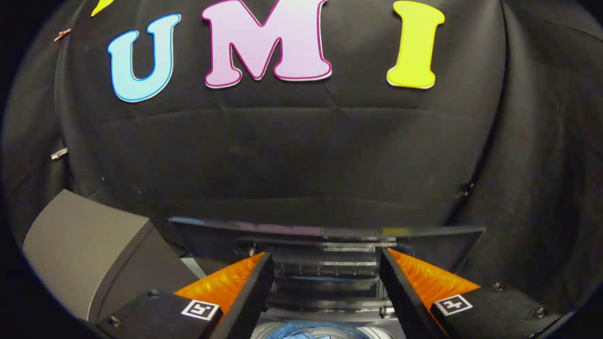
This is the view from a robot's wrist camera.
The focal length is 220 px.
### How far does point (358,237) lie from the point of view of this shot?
approx. 0.189 m

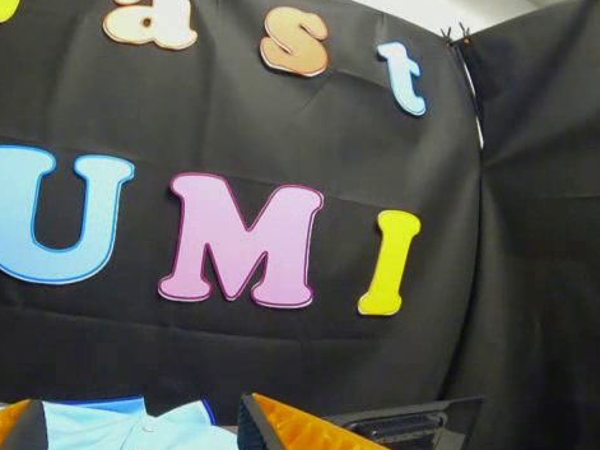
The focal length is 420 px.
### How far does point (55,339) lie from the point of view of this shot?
approx. 0.722 m

